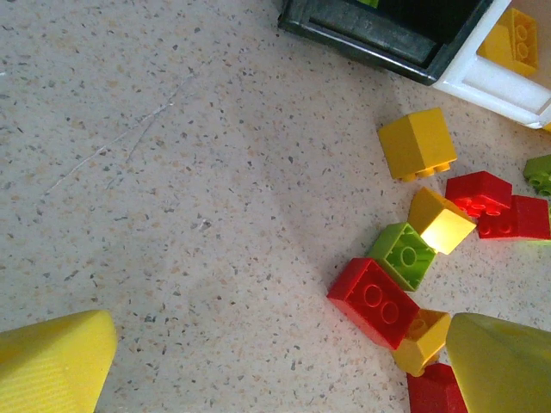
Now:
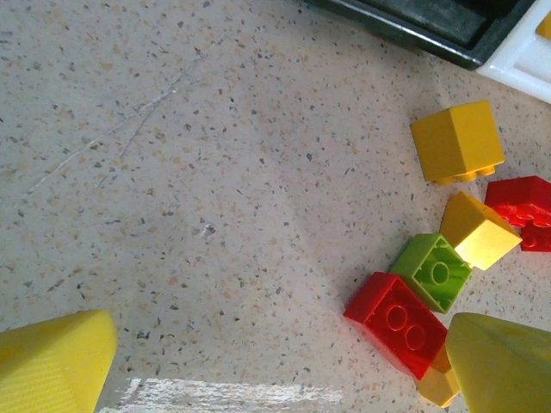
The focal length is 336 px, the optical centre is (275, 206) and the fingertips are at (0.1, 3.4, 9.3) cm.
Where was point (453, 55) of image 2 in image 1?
[411, 73]
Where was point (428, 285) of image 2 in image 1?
[398, 266]
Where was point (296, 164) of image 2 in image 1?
[280, 166]
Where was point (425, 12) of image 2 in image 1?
[386, 38]
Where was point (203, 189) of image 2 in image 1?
[199, 189]
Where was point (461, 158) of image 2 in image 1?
[421, 157]
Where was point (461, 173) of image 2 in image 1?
[421, 169]
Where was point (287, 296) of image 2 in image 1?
[276, 281]
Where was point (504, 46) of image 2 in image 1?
[453, 65]
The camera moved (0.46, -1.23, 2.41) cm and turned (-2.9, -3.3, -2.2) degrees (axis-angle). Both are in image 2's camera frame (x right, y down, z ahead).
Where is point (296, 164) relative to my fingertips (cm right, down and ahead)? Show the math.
In image 1: (280, 166)
Lens distortion: small
Corrected for the turn = (280, 166) rotated by (2.9, 3.3, 2.2) degrees = (301, 149)
Disparity in y = 149 - 164 = -15 px
Pixels from centre = 149 - 206 = -57 px
Depth = (focal length * move down - pixels from centre * move ahead) / disparity = (336 * (-1.23) - (-57) * 2.41) / (-15) = (-413.28 - (-137.37)) / (-15) = -275.91 / (-15) = 18.4 cm
Right of the camera = (x - centre x) * depth / focal length = (296 - 275) * 18.4 / 336 = 1.1 cm
Down from the camera = (y - centre y) * depth / focal length = (164 - 206) * 18.4 / 336 = -2.3 cm
From the fingertips = (right, down, depth) - fingertips = (1.1, -2.3, 18.4) - (0.1, 3.4, 9.3) = (1.0, -5.7, 9.1) cm
Between the fingers? no
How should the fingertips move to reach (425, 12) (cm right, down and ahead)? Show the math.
In image 1: (386, 38)
Lens distortion: small
Corrected for the turn = (386, 38) rotated by (2.9, 3.3, 2.2) degrees = (418, 17)
Disparity in x = 418 - 425 = -7 px, too small to triangulate
Depth by eye: about 17.5 cm
Right of the camera = (x - centre x) * depth / focal length = (425 - 275) * 17.5 / 336 = 7.8 cm
Down from the camera = (y - centre y) * depth / focal length = (12 - 206) * 17.5 / 336 = -10.1 cm
From the fingertips = (right, down, depth) - fingertips = (7.8, -10.1, 17.5) - (0.1, 3.4, 9.3) = (7.7, -13.5, 8.2) cm
Between the fingers? no
